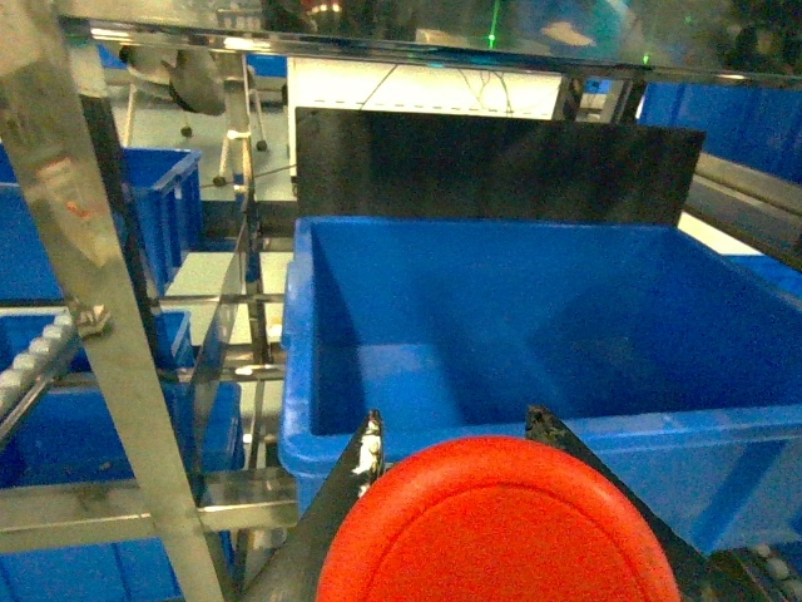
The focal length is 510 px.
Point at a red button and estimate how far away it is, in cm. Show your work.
Pixel: (494, 526)
Edges: (345, 519), (644, 519)
Size in pixels = 644 - 345 = 299 px
Actual size ~ 3.7 cm
Depth = focal length * actual size / size in pixels = 510 * 3.7 / 299 = 6.3 cm
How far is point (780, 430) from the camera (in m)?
0.31
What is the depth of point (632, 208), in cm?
63.1
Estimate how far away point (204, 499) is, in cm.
42.7
